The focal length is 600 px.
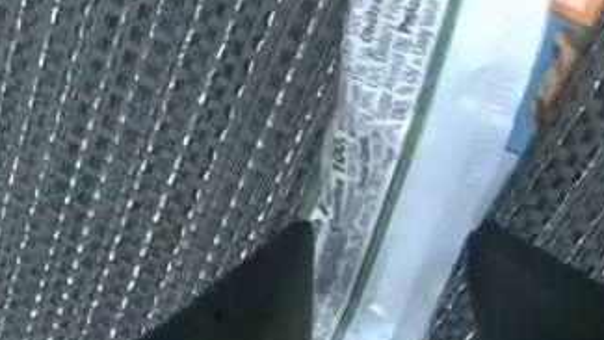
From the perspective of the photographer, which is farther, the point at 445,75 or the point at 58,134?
the point at 58,134

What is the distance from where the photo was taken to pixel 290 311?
3.07 inches

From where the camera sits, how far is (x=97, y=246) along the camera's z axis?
0.479 ft

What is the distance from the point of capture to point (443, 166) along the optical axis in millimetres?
98

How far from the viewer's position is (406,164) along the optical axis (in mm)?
99

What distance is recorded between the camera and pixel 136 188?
5.38 inches

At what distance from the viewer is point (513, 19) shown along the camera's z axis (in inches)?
3.52

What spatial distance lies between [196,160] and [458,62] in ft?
0.205

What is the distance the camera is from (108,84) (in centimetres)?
12.8

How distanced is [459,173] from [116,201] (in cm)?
8.0

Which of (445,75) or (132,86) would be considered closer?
(445,75)

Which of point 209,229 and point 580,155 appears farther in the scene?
point 209,229

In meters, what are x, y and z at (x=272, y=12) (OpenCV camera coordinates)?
(-0.006, -0.030, 0.114)

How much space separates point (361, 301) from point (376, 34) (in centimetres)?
4.8

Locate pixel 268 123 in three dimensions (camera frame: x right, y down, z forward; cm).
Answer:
(-0.7, -1.0, 12.3)

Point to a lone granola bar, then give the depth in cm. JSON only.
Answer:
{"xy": [435, 129], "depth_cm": 9.6}

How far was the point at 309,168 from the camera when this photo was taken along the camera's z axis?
0.407 ft

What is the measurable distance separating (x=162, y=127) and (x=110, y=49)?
19 mm
